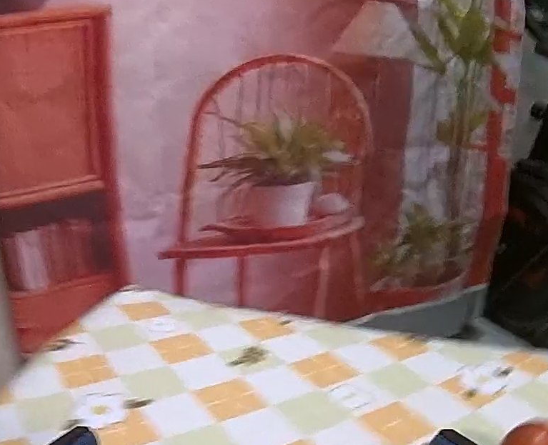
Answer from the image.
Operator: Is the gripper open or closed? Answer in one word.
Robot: Open
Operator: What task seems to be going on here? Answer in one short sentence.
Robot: The open gripper seems to be moving over a table, possibly to pick up the round reddish object at the edge of the view.
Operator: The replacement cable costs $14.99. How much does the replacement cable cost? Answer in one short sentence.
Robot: The replacement cable costs $14.99.
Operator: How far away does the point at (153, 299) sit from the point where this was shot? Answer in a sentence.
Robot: The range from the camera to the point at (153, 299) is 69.4 cm.
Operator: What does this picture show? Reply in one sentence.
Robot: A table with a checked, flower-patterned cloth stands in front of a printed backdrop showing a potted plant on a red chair, with a shelf, a lamp and more plants.
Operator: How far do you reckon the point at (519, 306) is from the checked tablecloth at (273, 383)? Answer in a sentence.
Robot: Going straight from the point at (519, 306) to the checked tablecloth at (273, 383) covers 120.5 cm.
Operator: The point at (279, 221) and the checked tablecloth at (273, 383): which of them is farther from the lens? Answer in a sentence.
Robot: Between the point at (279, 221) and the checked tablecloth at (273, 383), the one lying at greater depth is the point at (279, 221).
